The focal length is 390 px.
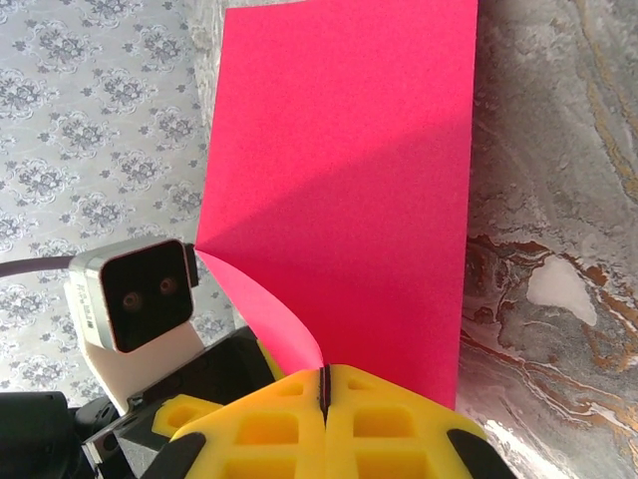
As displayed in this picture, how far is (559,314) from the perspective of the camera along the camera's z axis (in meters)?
0.117

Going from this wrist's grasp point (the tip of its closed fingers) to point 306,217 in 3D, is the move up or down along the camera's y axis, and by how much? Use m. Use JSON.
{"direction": "up", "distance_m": 0.043}

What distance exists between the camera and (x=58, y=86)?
51.6 cm

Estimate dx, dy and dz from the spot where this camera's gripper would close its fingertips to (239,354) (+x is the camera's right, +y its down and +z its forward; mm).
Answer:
(-41, 22, 100)

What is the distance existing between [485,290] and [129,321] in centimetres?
14.2

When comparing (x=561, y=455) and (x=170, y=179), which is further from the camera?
(x=170, y=179)

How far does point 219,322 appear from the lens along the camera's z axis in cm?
65.7

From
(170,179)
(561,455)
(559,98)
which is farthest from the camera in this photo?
(170,179)

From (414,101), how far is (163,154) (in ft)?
1.813

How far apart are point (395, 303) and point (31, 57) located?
60.0cm

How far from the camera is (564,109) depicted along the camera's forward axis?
0.104 m

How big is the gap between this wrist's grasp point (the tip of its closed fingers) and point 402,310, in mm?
44

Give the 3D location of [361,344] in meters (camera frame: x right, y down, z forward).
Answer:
(0.014, 0.035, 0.129)

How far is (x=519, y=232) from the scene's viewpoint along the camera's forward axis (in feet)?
0.407

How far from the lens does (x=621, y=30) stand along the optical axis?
8.9cm

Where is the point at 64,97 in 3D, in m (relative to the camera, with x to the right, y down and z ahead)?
(-0.347, -0.193, 0.522)

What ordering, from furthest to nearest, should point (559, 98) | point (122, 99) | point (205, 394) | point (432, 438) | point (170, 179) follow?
point (170, 179), point (122, 99), point (205, 394), point (559, 98), point (432, 438)

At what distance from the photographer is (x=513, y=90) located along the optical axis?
0.116 meters

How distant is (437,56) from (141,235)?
576 millimetres

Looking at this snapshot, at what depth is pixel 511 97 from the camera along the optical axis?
0.117 m

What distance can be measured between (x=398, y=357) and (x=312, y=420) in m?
0.066

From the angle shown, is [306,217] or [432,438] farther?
[306,217]

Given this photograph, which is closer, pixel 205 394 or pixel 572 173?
pixel 572 173

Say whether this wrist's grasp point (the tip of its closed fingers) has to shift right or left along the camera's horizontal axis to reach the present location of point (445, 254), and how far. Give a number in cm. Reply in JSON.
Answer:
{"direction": "right", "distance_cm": 3.9}

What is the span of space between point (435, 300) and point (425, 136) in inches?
2.10

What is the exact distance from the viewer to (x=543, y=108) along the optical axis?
10.9 cm

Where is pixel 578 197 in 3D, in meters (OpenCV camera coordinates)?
(0.070, -0.012, 0.105)
